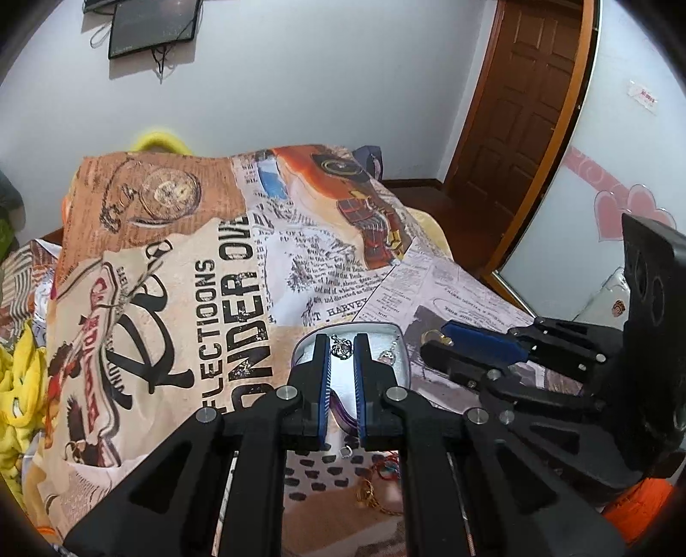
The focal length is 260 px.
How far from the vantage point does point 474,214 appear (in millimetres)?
1827

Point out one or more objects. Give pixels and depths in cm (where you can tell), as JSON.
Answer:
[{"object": "purple heart-shaped tin", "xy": [388, 342], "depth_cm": 22.2}, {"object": "mirrored wardrobe", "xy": [600, 205]}, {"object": "small silver ring", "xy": [345, 450]}, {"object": "gold chain", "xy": [368, 497]}]

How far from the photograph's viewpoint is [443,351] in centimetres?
13.2

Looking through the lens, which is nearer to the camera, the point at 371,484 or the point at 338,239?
the point at 371,484

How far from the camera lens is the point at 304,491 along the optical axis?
135mm

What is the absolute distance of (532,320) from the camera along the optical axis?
0.296m

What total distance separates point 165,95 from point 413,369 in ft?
4.328

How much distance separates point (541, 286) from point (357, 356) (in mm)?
1266

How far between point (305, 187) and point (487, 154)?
1.677 meters

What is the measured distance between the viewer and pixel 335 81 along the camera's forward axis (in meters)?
1.114

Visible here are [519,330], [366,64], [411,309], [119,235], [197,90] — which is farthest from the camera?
[366,64]

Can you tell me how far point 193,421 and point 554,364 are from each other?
17.8 centimetres

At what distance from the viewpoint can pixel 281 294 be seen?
259 mm

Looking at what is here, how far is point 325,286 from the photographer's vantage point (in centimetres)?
29.0

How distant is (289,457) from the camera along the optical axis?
0.507ft

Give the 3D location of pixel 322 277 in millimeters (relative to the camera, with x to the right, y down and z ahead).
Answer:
(-23, 1, 291)

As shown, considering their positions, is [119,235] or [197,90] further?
[197,90]

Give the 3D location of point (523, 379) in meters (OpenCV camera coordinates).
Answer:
(0.195, 0.112, 0.220)
